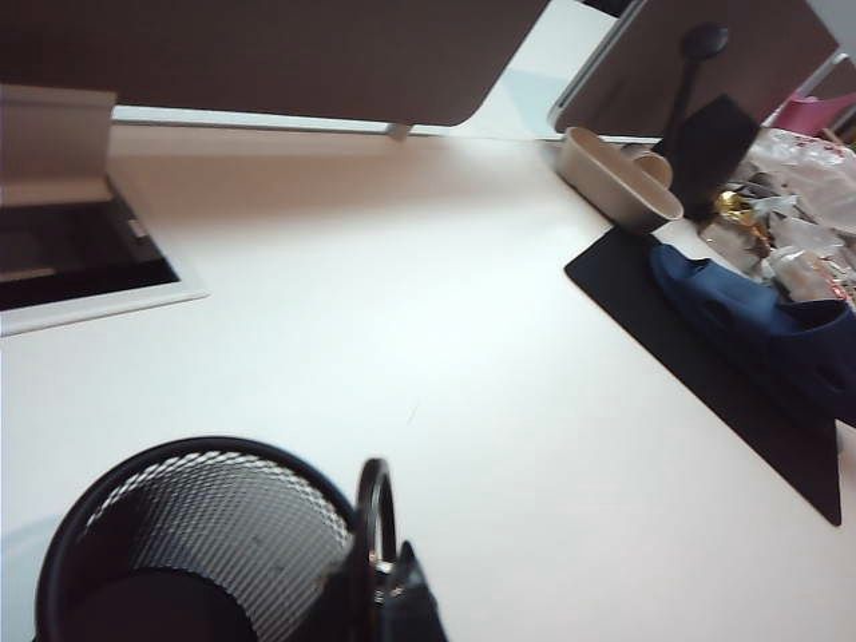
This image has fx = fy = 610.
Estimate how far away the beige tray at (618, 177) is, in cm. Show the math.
True size ≈ 19.2 cm
Edges: (556, 150), (683, 213)
Size in the image = √((683 − 556)² + (213 − 150)²) = 142 px
Depth = focal length × true size / size in the image = 610 × 19.2 / 142 = 82.5 cm
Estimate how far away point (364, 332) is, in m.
0.410
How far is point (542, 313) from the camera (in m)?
0.554
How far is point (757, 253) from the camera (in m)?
0.987
